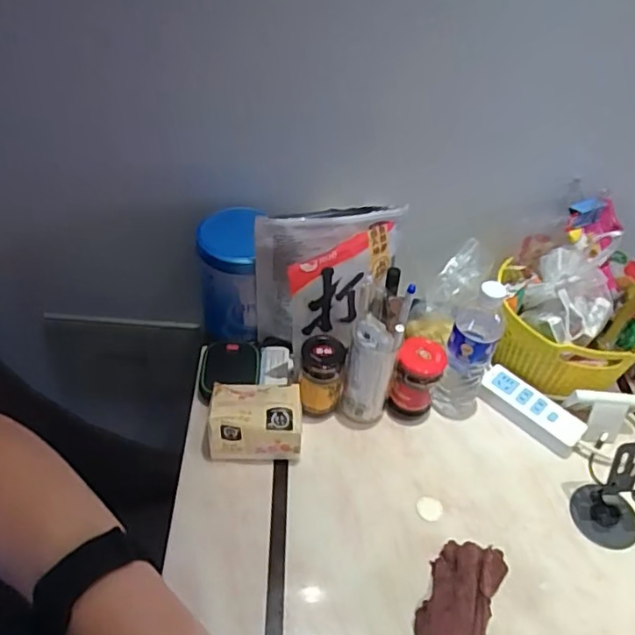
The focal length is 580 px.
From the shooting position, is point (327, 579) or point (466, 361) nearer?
point (327, 579)

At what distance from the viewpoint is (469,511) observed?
78.9 cm

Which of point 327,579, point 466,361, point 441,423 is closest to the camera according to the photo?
point 327,579

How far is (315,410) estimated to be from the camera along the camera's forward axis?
86.7cm

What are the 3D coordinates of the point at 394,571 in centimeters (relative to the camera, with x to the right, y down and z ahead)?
(9.5, 31.3, 71.8)

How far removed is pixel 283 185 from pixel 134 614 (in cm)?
77.4

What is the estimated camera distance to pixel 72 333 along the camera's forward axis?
112.5 cm

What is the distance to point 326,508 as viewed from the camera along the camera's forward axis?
2.540ft

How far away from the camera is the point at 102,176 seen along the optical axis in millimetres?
904

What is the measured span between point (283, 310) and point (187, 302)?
1.018 ft

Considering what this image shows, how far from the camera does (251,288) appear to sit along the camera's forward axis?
870 mm

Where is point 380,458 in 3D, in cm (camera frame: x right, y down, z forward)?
(9.1, 20.4, 84.4)

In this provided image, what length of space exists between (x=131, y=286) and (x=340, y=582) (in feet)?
2.196

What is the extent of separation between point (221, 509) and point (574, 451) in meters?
0.520

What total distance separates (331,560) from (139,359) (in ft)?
2.079

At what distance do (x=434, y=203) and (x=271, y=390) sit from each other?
466mm

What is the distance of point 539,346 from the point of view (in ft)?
2.927

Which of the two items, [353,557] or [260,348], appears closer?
[353,557]

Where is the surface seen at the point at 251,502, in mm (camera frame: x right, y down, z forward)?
(-88, 244, 770)

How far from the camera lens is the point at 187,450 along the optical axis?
80.8 cm

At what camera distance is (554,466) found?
33.35 inches

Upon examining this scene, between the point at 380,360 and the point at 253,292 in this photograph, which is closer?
the point at 380,360

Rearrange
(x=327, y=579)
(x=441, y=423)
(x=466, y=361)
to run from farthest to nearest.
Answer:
(x=441, y=423) > (x=466, y=361) > (x=327, y=579)
